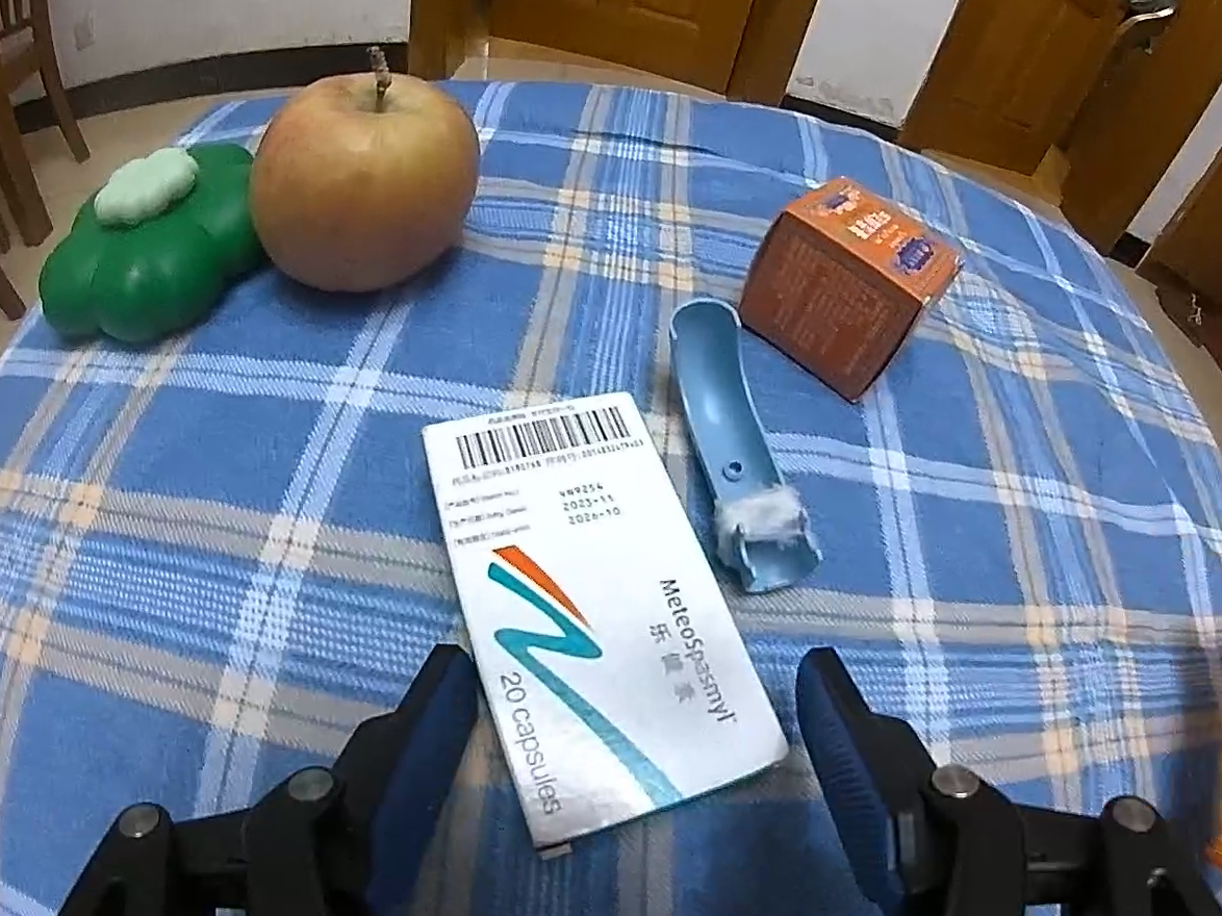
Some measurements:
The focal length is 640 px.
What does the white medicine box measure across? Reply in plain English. Probably around 0.048 metres.
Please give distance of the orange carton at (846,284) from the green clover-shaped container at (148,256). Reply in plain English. I'd say 0.204 metres.
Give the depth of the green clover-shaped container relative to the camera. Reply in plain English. 0.137 metres or so.
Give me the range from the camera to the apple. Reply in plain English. That's 0.137 metres.
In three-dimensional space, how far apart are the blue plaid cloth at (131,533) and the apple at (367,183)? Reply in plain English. That's roughly 0.105 metres.
